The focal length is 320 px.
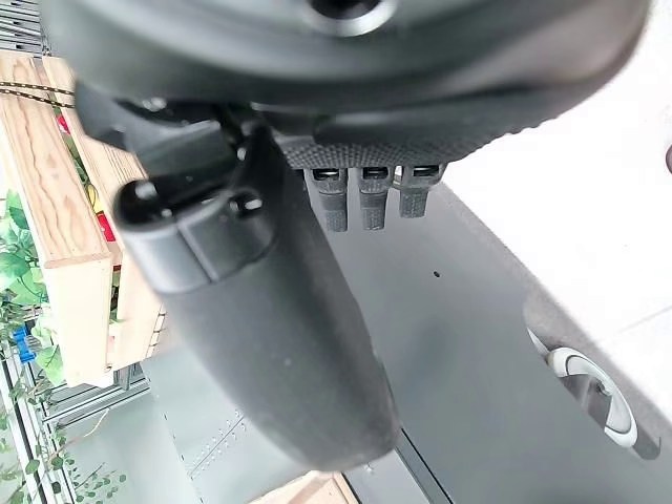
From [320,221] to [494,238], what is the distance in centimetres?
50.0

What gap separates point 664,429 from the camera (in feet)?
1.455

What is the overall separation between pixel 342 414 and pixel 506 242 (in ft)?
1.817

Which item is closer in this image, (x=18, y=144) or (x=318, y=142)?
(x=318, y=142)

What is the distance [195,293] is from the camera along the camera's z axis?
0.203 feet

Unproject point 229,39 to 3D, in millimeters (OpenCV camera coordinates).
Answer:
(-15, -32, 46)

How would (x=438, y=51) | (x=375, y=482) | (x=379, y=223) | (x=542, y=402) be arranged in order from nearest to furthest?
(x=438, y=51) → (x=379, y=223) → (x=375, y=482) → (x=542, y=402)

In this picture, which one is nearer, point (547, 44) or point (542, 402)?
point (547, 44)

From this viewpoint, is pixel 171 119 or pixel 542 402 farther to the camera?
pixel 542 402

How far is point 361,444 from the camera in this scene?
0.101m

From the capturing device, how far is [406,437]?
295 mm

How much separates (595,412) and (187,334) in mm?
595

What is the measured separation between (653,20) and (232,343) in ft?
2.031

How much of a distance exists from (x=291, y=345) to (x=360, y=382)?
0.101ft

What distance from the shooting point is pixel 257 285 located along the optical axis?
64mm

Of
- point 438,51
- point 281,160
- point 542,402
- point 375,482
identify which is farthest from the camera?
point 542,402

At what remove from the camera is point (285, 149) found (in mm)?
74

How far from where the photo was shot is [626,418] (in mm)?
458

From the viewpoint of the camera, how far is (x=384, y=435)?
0.354ft

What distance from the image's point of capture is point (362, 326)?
0.093 meters

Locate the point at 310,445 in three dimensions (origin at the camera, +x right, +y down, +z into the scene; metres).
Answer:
(-0.007, 0.053, 0.091)

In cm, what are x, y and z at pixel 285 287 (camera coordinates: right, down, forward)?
(-1.1, 0.6, 6.7)

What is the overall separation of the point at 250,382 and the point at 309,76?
64 mm
